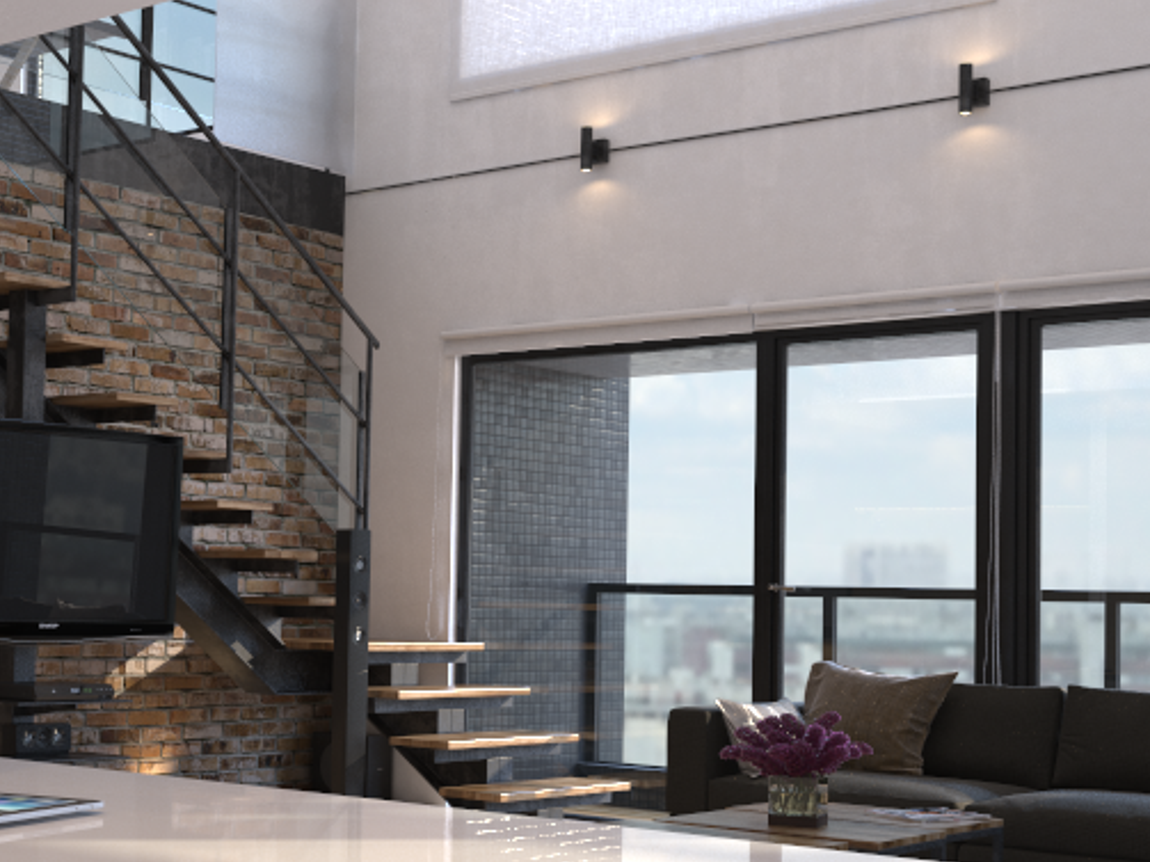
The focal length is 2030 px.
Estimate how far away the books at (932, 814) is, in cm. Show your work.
Edge pixels: (864, 812), (989, 814)
Real span: about 34.6 cm
Span in pixels = sqrt((989 - 864)^2 + (814 - 812)^2) = 125 px
Distance from the camera = focal length * real span / span in pixels = 2030 * 34.6 / 125 = 561.9 cm
